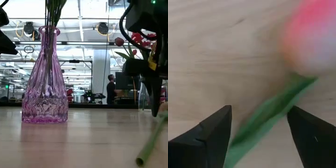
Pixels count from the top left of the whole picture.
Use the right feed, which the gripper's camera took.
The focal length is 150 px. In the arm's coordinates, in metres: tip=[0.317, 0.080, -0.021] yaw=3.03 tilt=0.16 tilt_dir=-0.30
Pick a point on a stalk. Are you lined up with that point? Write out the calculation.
Stalk: pixel (271, 112)
Where the gripper would land: (261, 110)
Offset right in the picture ≈ 0.006 m
Offset up in the picture ≈ 0.006 m
Picture right, in the arm's axes = (cos(yaw), sin(yaw)) = (cos(3.03), sin(3.03)) = (-0.994, 0.111)
Picture up, in the arm's axes = (-sin(yaw), cos(yaw)) = (-0.111, -0.994)
Move = offset right × picture right + offset up × picture up = 0.006 × (-0.994, 0.111) + 0.006 × (-0.111, -0.994) = (-0.007, -0.005) m
Goal = tip + move = (0.317, 0.080) + (-0.007, -0.005) = (0.310, 0.075) m
Distance to move = √((-0.007)² + (-0.005)²) = 0.009 m
Lined up (within 0.02 m)? 0.009 < 0.02, so yes
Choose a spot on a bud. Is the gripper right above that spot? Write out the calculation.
Bud: pixel (326, 32)
Where the gripper would land: (261, 110)
Offset right in the picture ≈ 0.032 m
Offset up in the picture ≈ 0.053 m
Picture right, in the arm's axes = (cos(yaw), sin(yaw)) = (cos(3.03), sin(3.03)) = (-0.994, 0.111)
Picture up, in the arm's axes = (-sin(yaw), cos(yaw)) = (-0.111, -0.994)
Move = offset right × picture right + offset up × picture up = 0.032 × (-0.994, 0.111) + 0.053 × (-0.111, -0.994) = (-0.038, -0.049) m
Goal = tip + move = (0.317, 0.080) + (-0.038, -0.049) = (0.279, 0.031) m
Distance to move = √((-0.038)² + (-0.049)²) = 0.062 m
Lined up (within 0.02 m)? 0.062 ≥ 0.02, so no
